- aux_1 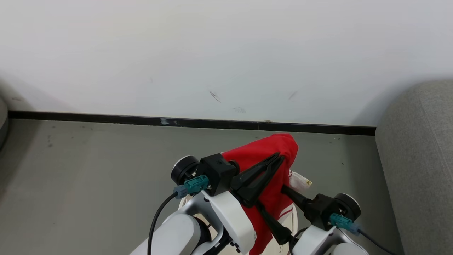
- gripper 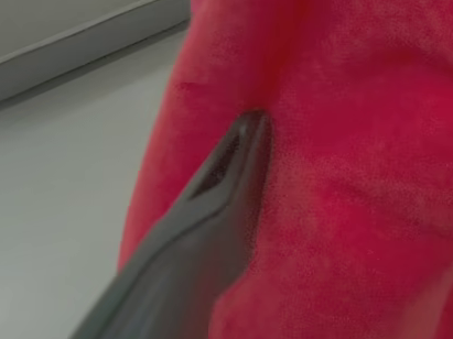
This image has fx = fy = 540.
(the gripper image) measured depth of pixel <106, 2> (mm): 904
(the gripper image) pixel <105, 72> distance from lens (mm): 982
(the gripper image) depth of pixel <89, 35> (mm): 924
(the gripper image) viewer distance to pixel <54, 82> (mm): 985
